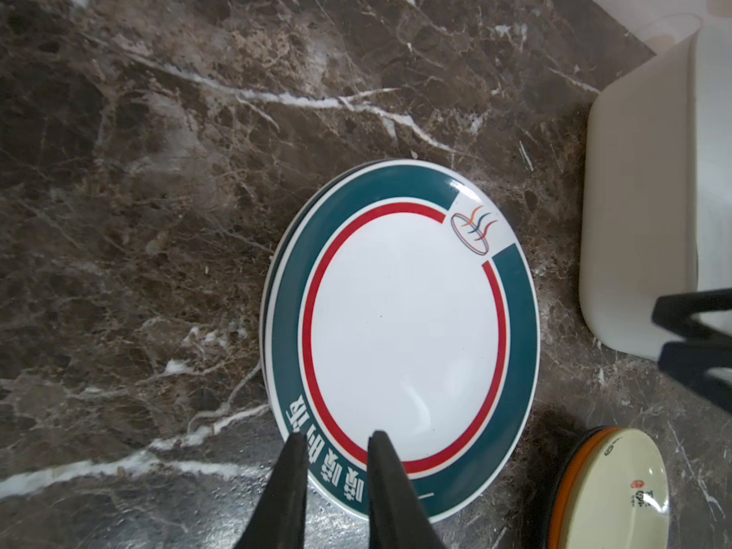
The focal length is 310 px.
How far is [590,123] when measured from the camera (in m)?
0.31

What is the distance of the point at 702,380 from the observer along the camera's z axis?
0.507ft

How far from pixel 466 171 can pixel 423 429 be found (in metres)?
0.17

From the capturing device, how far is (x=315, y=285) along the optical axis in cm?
15.3

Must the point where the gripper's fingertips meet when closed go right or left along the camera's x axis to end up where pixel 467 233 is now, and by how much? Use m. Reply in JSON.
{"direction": "right", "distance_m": 0.073}

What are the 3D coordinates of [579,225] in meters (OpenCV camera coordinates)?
(0.195, -0.043, 0.305)

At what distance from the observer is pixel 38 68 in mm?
118

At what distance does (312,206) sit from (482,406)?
15.7 centimetres

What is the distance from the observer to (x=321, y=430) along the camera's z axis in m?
0.15

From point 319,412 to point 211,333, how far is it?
0.07 m

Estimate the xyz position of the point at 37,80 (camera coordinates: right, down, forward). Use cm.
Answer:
(-14.0, -7.8, 11.8)

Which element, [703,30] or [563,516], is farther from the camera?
[703,30]

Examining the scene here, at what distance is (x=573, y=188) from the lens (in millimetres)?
305

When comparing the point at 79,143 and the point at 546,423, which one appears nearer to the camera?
the point at 79,143

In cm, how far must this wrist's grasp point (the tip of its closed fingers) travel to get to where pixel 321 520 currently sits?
10.6

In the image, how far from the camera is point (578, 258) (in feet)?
0.99

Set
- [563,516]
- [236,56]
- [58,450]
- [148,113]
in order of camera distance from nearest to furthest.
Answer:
1. [58,450]
2. [148,113]
3. [236,56]
4. [563,516]

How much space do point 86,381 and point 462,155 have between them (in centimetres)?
25.7

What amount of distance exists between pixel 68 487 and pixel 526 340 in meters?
0.25

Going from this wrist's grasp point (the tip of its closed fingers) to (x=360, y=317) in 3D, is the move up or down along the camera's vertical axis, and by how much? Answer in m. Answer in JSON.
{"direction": "up", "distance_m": 0.029}

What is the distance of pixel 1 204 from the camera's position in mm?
110

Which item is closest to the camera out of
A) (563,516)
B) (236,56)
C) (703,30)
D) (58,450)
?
(58,450)

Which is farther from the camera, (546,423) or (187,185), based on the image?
(546,423)

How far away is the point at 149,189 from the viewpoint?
13.6 cm

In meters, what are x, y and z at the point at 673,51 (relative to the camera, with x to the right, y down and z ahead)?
(0.239, -0.164, 0.266)

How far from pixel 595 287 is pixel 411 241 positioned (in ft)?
0.62

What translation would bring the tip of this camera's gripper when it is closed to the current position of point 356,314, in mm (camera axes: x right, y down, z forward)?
(4, -30, 76)
